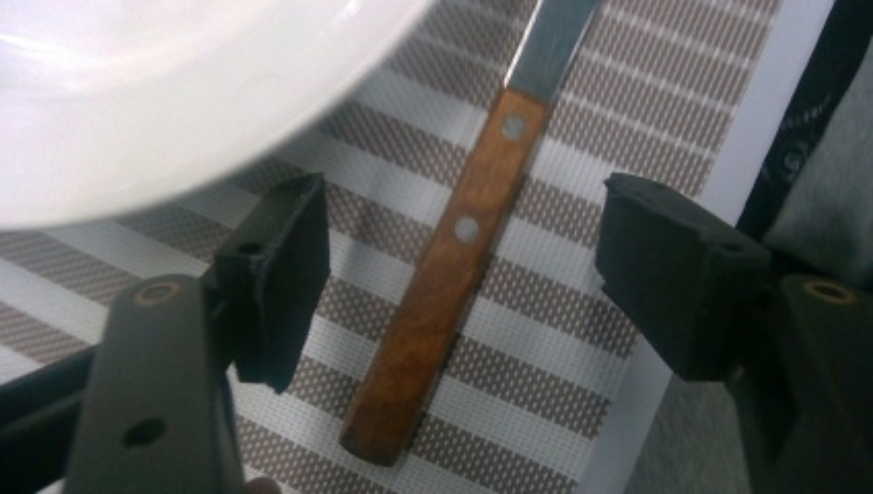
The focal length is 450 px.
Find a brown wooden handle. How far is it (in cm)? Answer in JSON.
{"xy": [454, 278], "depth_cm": 10.8}
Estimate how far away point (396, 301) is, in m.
0.118
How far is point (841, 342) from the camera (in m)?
0.060
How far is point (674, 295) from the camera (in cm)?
8.2
